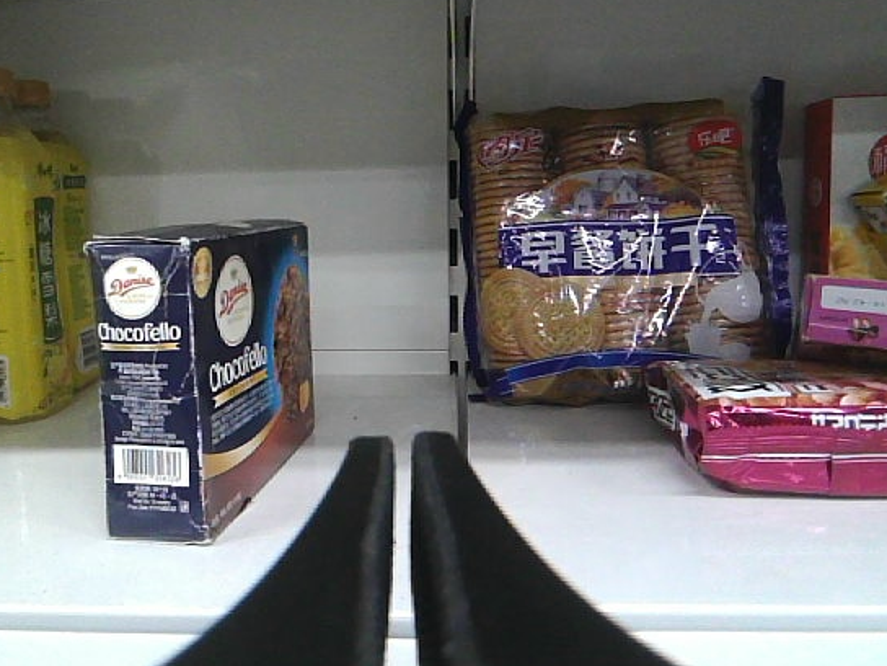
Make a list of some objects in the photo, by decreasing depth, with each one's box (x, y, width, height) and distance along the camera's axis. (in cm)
- yellow drink bottle: [15, 80, 84, 310], 54.9 cm
- biscuit bag: [752, 77, 42, 280], 50.7 cm
- biscuit bag: [461, 101, 305, 304], 48.5 cm
- dark blue Chocofello box: [86, 220, 229, 322], 31.6 cm

